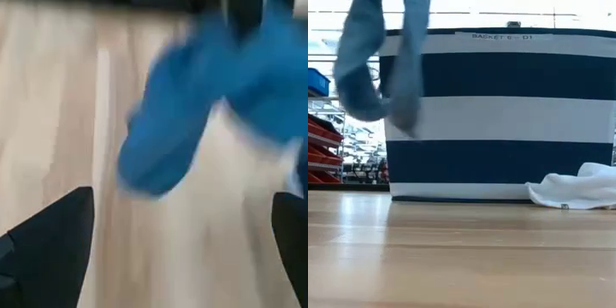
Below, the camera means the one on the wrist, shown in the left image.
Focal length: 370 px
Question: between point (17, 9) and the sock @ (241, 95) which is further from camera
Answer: Point (17, 9) sits farther back.

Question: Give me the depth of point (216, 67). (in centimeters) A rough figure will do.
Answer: The camera is 20 cm from point (216, 67).

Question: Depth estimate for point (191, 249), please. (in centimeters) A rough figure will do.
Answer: It's about 40 cm away.

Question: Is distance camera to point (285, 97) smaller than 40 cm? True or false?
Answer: true

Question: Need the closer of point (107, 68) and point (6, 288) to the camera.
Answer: Point (6, 288) is closer.

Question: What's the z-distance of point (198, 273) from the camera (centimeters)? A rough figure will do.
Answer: 38 cm.

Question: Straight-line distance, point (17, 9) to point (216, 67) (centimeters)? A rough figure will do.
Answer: My estimate is 46 cm.

